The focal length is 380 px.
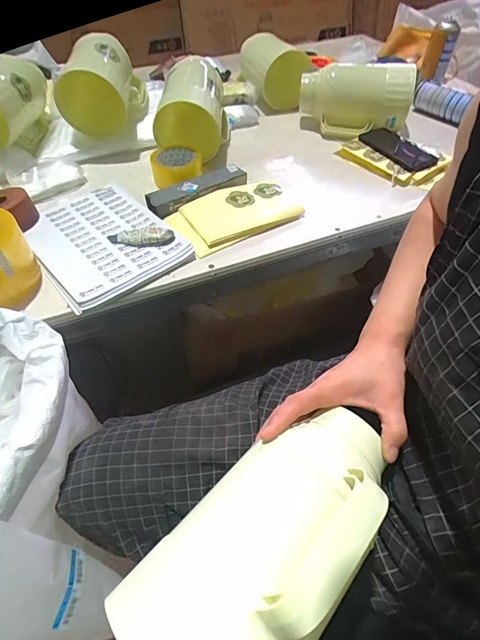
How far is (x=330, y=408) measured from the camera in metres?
0.367

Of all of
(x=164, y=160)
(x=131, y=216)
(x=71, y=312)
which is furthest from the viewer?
(x=164, y=160)

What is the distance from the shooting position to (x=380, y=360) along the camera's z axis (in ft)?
1.240

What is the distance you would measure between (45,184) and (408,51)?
3.509 ft

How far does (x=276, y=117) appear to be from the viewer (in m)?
0.976

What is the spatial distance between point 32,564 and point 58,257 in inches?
17.17

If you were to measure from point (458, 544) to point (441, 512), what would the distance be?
25mm

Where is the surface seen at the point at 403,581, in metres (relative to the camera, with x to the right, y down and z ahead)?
(0.147, 0.235, 0.339)

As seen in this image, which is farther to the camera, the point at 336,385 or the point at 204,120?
the point at 204,120

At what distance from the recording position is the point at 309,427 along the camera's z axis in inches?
13.84

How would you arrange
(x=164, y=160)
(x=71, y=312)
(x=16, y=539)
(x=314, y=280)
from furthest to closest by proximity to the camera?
(x=314, y=280) > (x=164, y=160) > (x=71, y=312) > (x=16, y=539)

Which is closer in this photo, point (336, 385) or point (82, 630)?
point (336, 385)

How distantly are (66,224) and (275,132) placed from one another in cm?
56.1

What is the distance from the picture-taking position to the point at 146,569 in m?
0.290

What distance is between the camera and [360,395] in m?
0.363

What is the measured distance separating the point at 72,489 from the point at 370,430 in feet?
1.060

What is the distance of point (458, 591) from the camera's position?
299mm

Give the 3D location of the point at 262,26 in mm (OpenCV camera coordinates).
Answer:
(130, -1714, 2206)

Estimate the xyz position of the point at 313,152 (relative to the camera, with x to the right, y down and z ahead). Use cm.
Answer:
(16.7, -38.3, 86.3)

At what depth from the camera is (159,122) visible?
737 mm

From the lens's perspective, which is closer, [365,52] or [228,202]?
[228,202]

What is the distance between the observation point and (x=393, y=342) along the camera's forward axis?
0.390 metres

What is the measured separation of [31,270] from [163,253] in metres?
0.210
